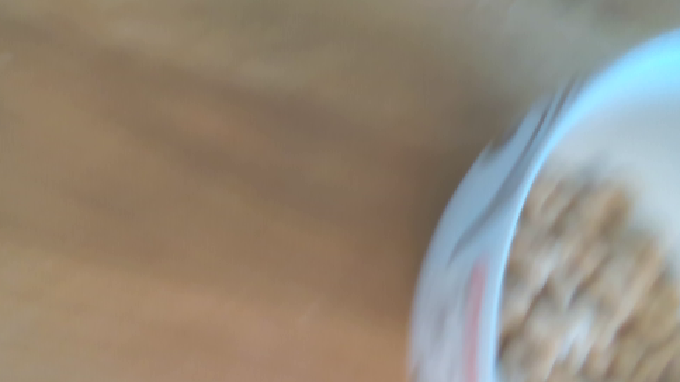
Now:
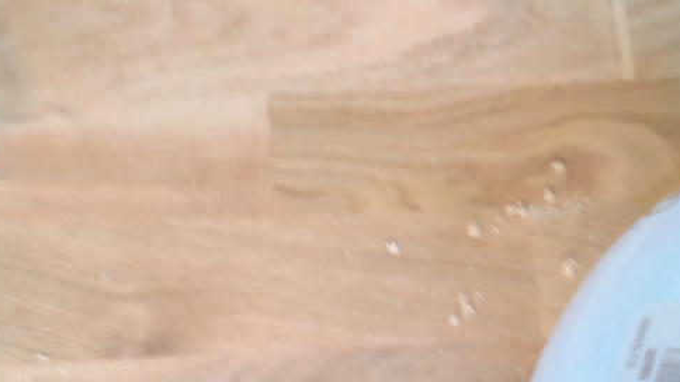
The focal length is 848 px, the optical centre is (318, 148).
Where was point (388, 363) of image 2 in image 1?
out of view
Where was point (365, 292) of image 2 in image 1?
out of view
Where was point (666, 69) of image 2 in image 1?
out of view
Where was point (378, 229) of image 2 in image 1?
out of view
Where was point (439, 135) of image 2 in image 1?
out of view
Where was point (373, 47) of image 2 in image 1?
out of view
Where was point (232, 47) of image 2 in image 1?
out of view
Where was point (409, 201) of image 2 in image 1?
out of view
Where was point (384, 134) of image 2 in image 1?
out of view
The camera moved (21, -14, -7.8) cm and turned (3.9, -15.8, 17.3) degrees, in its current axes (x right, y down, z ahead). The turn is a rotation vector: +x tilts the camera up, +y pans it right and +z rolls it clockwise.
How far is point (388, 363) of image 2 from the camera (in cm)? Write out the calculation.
In image 1: out of view, so can't triangulate
Depth ~ 31.8 cm
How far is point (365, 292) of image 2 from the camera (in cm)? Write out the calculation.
In image 1: out of view, so can't triangulate
Depth ~ 32.5 cm
